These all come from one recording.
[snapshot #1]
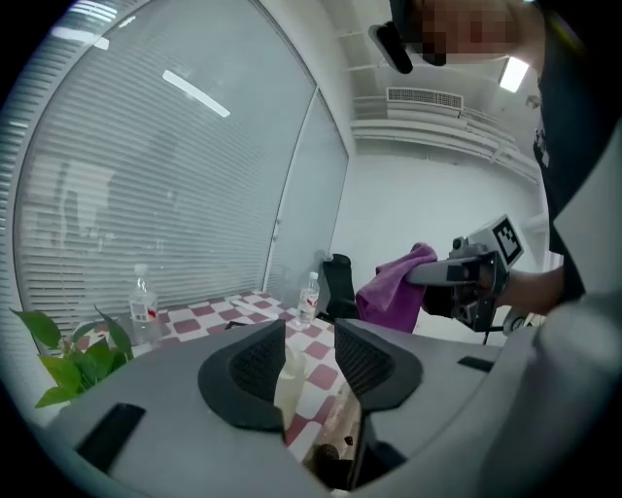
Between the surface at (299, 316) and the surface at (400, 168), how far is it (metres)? 2.28 meters
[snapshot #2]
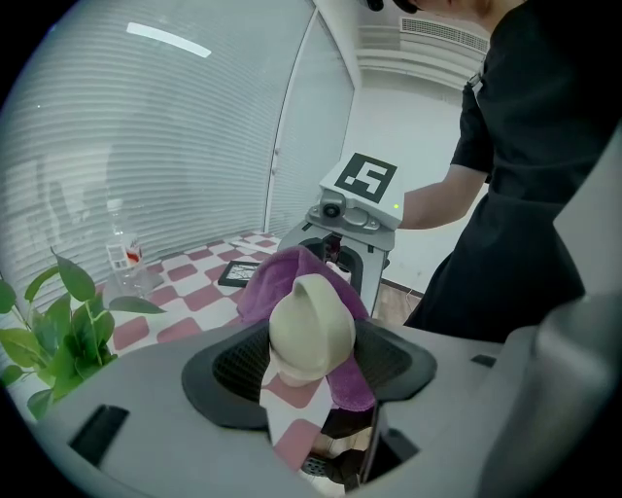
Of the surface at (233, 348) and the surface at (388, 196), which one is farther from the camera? The surface at (388, 196)
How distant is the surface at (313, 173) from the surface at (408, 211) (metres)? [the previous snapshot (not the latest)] 1.37 meters
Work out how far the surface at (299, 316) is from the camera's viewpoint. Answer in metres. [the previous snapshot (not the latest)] 0.55 meters
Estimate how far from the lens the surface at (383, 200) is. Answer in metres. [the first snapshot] 1.79 meters
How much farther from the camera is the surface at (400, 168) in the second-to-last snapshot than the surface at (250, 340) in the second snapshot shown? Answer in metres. 1.69 meters
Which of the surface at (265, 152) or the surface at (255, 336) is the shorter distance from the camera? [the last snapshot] The surface at (255, 336)
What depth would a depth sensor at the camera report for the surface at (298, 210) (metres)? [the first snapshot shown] 1.08 meters
